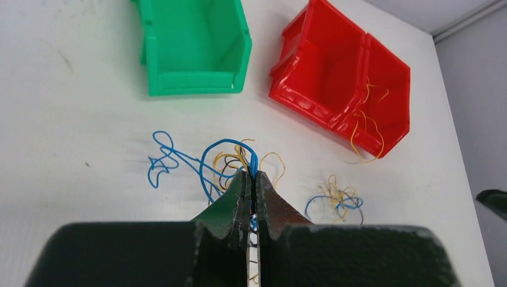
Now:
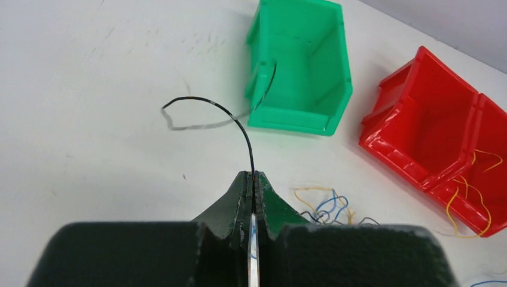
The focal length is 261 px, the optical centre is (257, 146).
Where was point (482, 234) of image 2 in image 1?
[379, 156]
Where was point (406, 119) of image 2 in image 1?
[310, 65]
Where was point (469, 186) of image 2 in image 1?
[367, 118]
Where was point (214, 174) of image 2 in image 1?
[123, 155]
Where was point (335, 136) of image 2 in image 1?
[244, 92]
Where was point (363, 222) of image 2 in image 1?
[283, 168]
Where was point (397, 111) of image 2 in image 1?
[297, 58]
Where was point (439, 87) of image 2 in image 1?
[333, 31]
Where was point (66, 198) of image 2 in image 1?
out of view
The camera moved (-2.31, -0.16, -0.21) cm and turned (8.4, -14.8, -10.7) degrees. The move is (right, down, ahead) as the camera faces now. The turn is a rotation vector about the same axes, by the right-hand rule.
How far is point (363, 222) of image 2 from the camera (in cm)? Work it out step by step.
In image 1: (283, 168)
Lens distortion: small
Corrected for the turn = (283, 168) rotated by (-8.4, 14.8, 10.7) degrees = (347, 221)
Shift in x = 347 - 363 = -16 px
Pixels from centre = 347 - 257 = 90 px
Depth = (focal length · move right - pixels from centre · move ahead) / shift = (261 · (-2.31) - 90 · (-0.21)) / (-16) = (-602.91 - (-18.9)) / (-16) = -584.01 / (-16) = 36.5 cm
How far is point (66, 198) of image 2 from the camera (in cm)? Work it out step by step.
In image 1: out of view, so can't triangulate
Depth ≈ 26.7 cm
